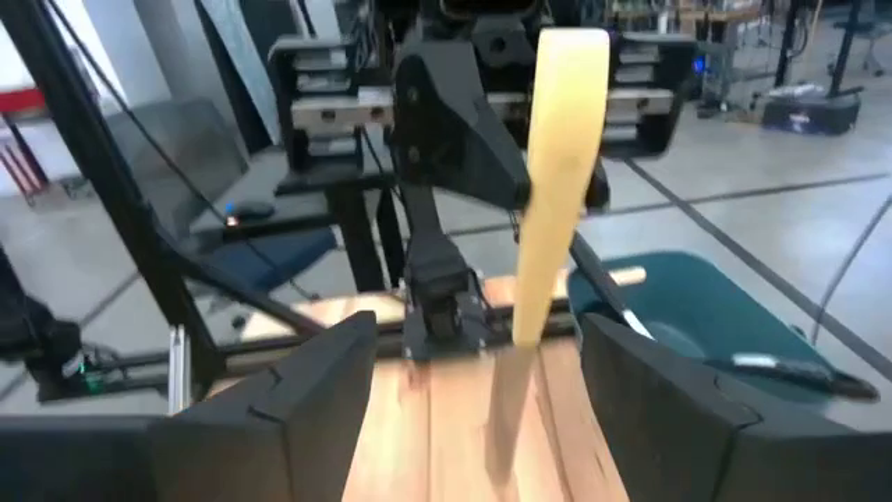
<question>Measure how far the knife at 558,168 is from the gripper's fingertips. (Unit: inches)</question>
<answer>2.0</answer>
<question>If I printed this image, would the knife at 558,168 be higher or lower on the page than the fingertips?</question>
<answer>higher</answer>
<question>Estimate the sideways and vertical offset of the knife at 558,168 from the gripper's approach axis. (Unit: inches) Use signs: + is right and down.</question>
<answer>0.9, -1.3</answer>
